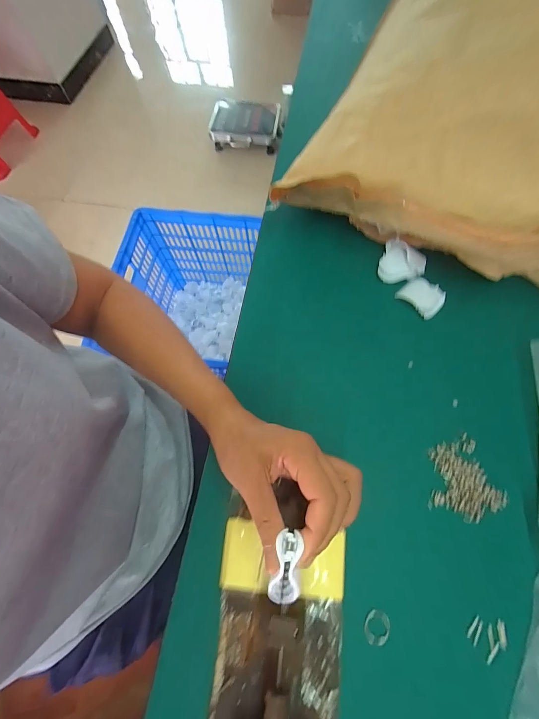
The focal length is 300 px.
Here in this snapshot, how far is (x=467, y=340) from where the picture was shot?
36.5cm

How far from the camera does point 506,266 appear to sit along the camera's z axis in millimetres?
336

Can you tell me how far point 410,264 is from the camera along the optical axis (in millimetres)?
371

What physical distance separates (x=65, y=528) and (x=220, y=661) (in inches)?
6.47

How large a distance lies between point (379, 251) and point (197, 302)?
0.837m

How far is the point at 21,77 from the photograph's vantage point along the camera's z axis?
1470 millimetres

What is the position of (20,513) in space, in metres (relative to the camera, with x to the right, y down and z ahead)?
(-0.154, 0.095, 0.203)

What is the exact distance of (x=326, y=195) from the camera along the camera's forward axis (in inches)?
14.17

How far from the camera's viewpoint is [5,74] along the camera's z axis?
1469 millimetres

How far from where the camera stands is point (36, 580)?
0.215m

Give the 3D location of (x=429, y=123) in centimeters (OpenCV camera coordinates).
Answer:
(19.8, -29.1, 34.8)

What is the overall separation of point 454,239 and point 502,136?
0.125 meters

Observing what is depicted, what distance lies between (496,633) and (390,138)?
52.3cm

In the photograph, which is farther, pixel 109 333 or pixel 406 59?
pixel 406 59

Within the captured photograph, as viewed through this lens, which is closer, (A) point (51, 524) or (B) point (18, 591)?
(B) point (18, 591)

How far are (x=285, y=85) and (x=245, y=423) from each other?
2701 mm

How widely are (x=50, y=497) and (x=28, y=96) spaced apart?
2362mm

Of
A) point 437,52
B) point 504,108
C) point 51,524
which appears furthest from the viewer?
point 437,52

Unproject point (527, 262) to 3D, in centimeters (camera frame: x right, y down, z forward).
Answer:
(29.0, -11.0, 31.9)

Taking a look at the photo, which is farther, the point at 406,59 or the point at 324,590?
the point at 406,59

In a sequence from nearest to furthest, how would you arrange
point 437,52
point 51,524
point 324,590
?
point 51,524 < point 324,590 < point 437,52

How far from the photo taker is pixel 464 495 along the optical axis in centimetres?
29.5

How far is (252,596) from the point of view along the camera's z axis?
273mm
